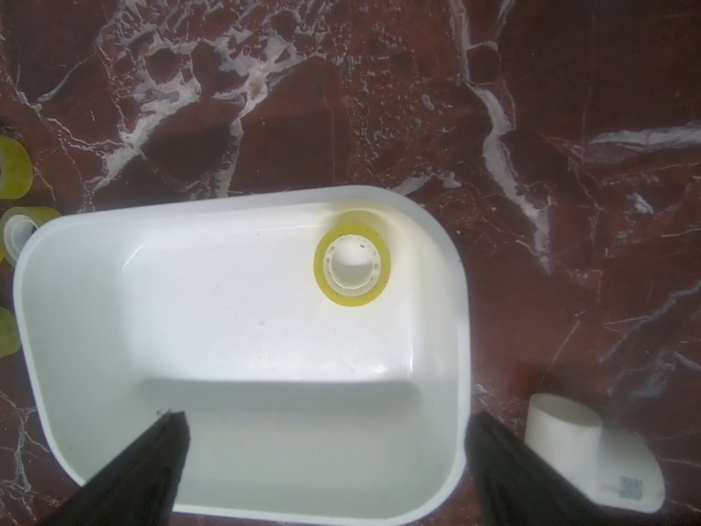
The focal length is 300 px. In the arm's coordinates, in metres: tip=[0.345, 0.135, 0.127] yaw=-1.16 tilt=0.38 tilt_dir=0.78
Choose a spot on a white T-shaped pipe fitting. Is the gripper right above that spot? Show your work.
White T-shaped pipe fitting: at (570, 446)
Where the gripper would land: (348, 319)
Gap right in the image ≈ 0.127 m
Gap up in the image ≈ -0.053 m
Image right, in the arm's axes = (cos(yaw), sin(yaw)) = (cos(-1.16), sin(-1.16)) = (0.399, -0.917)
Image up, in the arm's axes = (-sin(yaw), cos(yaw)) = (0.917, 0.399)
Move = gap right × image right + gap up × image up = 0.127 × (0.399, -0.917) + (-0.053) × (0.917, 0.399) = (0.002, -0.138) m
New position = tip + move = (0.345, 0.135) + (0.002, -0.138) = (0.347, -0.003) m
Distance to move = √(0.002² + (-0.138)²) = 0.138 m
Lined up (within 0.02 m)? 0.138 ≥ 0.02, so no
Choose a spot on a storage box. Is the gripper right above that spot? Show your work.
Storage box: at (20, 292)
Where the gripper would land: (348, 319)
Gap right in the image ≈ -0.185 m
Gap up in the image ≈ 0.023 m
Image right, in the arm's axes = (cos(yaw), sin(yaw)) = (cos(-1.16), sin(-1.16)) = (0.399, -0.917)
Image up, in the arm's axes = (-sin(yaw), cos(yaw)) = (0.917, 0.399)
Move = gap right × image right + gap up × image up = -0.185 × (0.399, -0.917) + 0.023 × (0.917, 0.399) = (-0.053, 0.179) m
New position = tip + move = (0.345, 0.135) + (-0.053, 0.179) = (0.292, 0.314) m
Distance to move = √((-0.053)² + 0.179²) = 0.187 m
Lined up (within 0.02 m)? 0.187 ≥ 0.02, so no
